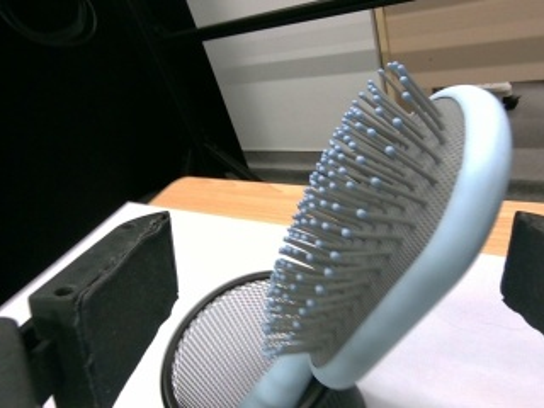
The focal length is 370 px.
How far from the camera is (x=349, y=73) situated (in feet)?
4.305

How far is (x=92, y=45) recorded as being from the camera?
1290mm

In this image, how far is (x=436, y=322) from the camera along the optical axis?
0.833ft

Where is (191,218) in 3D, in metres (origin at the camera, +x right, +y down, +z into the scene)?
(-0.100, 0.018, 0.473)

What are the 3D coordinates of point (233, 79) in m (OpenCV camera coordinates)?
(-0.160, -0.535, 1.599)

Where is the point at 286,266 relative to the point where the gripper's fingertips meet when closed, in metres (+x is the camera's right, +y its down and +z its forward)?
(-0.014, 0.014, 0.011)

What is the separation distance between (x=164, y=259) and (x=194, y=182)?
51.0cm

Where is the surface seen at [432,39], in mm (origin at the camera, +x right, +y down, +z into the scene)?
(509, -520, 1123)

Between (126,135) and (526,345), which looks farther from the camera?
(126,135)

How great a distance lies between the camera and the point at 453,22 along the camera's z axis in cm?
106.2

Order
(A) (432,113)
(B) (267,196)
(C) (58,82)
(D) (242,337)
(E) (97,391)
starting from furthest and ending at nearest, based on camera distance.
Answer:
(C) (58,82)
(B) (267,196)
(D) (242,337)
(A) (432,113)
(E) (97,391)

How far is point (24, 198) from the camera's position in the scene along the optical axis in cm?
122.7

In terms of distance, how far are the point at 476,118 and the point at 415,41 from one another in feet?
4.113

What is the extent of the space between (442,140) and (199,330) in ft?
0.528

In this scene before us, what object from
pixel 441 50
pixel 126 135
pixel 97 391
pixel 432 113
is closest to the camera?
pixel 97 391

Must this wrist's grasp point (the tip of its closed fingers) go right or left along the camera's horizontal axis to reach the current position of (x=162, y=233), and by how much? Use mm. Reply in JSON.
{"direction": "left", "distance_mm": 45}

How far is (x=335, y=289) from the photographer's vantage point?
0.104 m

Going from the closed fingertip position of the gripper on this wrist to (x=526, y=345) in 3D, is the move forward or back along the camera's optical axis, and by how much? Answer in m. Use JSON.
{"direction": "forward", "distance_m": 0.109}

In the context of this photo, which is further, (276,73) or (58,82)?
(276,73)

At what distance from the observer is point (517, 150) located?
1302 millimetres

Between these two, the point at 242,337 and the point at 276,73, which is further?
the point at 276,73

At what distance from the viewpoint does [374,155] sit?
0.314ft

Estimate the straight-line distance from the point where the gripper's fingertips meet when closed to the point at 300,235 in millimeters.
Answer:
13

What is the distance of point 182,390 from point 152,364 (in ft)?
0.479

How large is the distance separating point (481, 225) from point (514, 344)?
0.198m

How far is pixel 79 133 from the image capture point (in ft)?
4.309

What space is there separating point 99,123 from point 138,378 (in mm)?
1233
